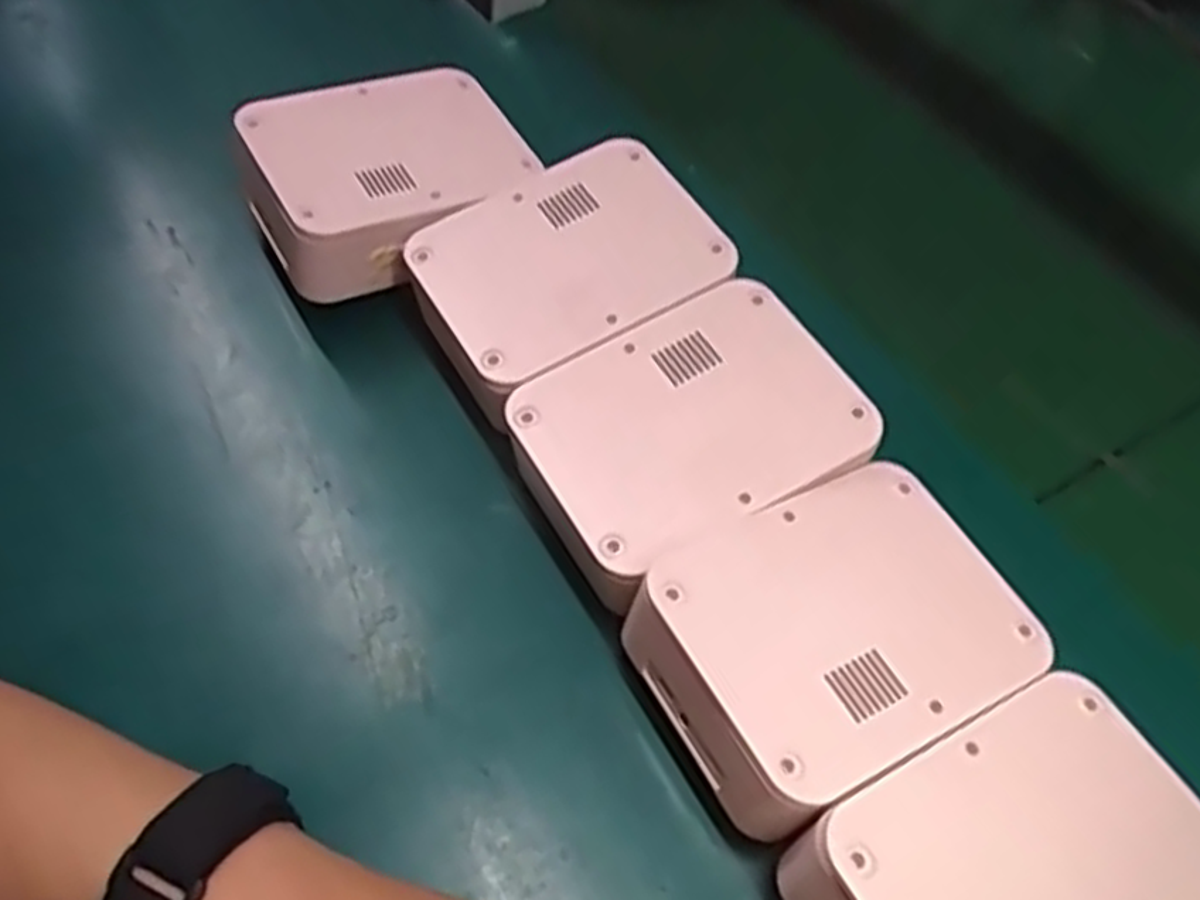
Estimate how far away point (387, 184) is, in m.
0.47
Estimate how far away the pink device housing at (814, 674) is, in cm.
37.8
